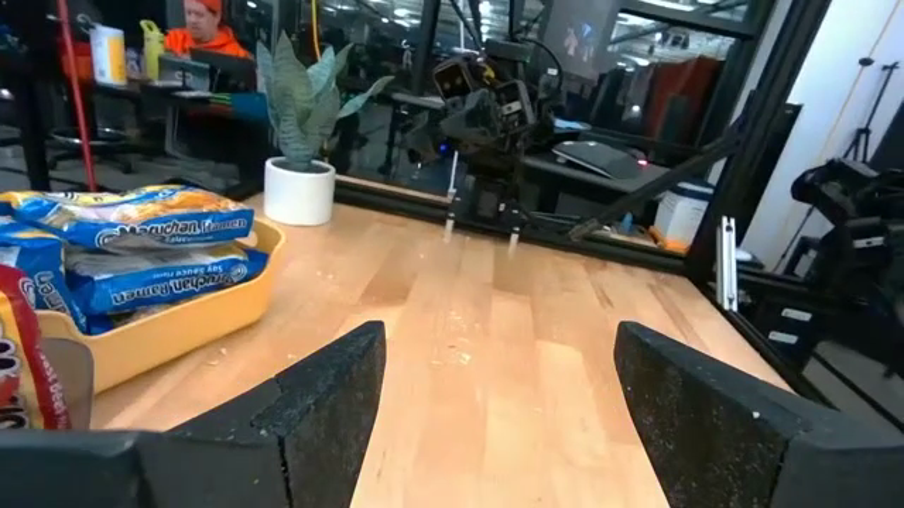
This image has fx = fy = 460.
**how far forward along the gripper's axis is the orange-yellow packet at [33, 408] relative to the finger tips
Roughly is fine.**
60 mm

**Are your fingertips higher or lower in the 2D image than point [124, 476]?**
Higher

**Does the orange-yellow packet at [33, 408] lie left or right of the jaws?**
Left

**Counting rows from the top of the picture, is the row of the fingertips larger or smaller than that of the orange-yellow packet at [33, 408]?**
Smaller

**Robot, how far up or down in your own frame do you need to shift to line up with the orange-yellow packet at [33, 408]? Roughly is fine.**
Down 69 mm

